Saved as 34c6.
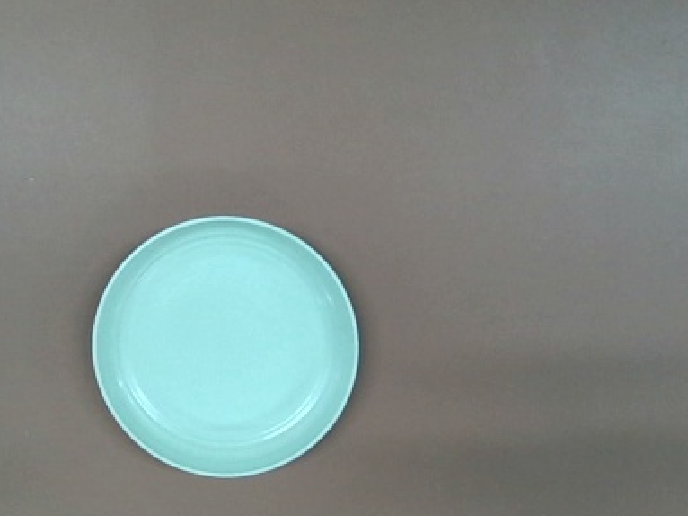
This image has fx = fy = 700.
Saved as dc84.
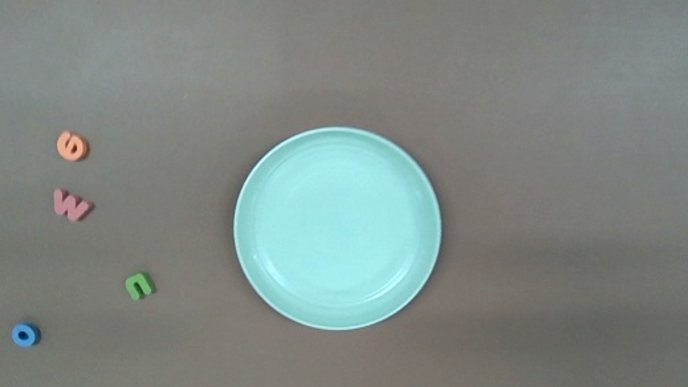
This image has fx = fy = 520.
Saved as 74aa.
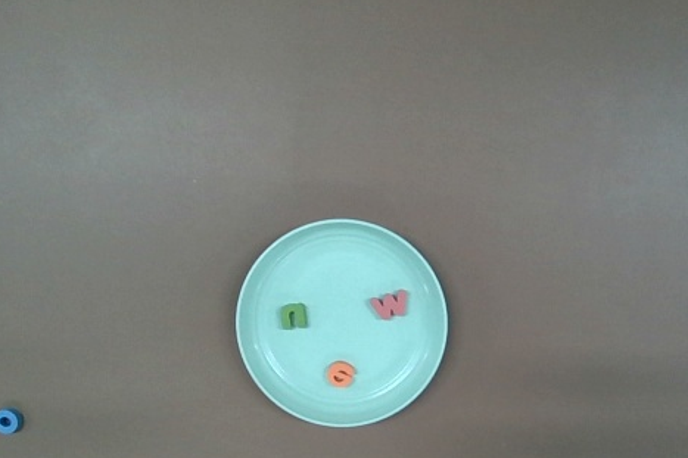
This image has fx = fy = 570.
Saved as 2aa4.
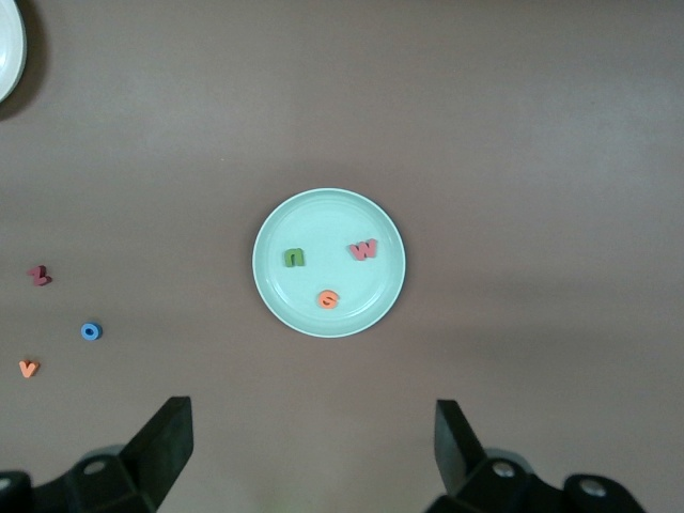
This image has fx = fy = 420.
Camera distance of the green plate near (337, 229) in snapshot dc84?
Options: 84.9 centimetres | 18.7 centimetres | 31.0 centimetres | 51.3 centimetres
51.3 centimetres
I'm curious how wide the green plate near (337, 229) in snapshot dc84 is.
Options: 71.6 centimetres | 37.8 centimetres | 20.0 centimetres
20.0 centimetres
